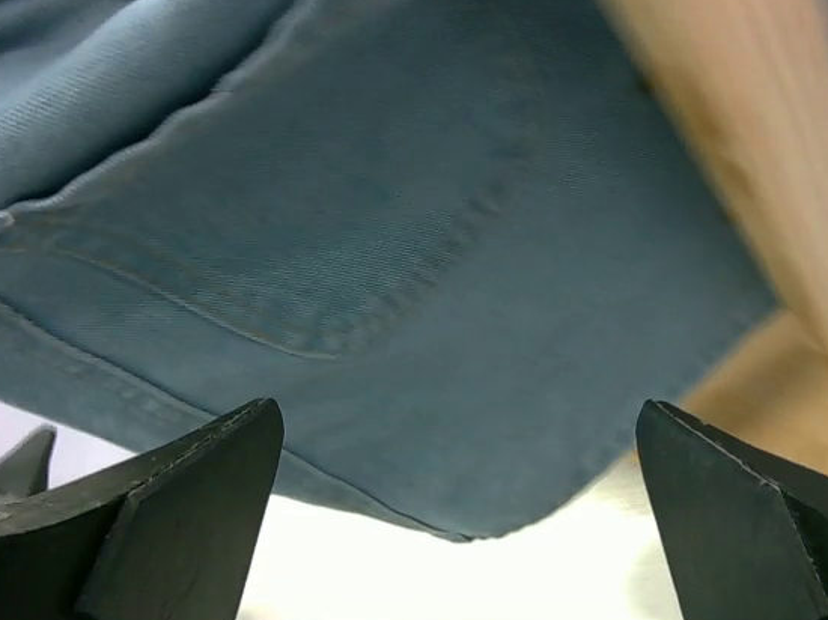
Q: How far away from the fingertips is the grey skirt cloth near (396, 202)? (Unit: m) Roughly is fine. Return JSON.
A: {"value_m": 0.06}
